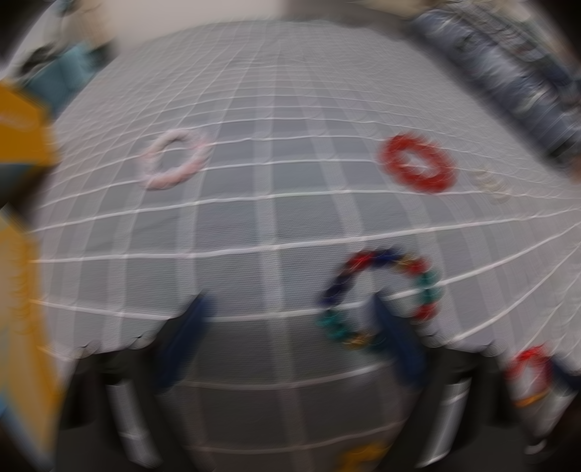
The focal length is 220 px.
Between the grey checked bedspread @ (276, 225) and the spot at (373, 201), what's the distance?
6.8 cm
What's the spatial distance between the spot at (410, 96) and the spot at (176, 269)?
41.6 cm
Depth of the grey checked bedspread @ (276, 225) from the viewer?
13.0 cm
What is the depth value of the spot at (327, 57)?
39.1 cm
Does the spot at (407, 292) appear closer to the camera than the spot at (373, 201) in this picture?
Yes
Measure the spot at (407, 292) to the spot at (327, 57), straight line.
53.6 cm
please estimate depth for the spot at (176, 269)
11.3 cm
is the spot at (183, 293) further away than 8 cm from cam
Yes
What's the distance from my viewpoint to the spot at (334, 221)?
13.2 cm
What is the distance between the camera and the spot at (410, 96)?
28.6 cm
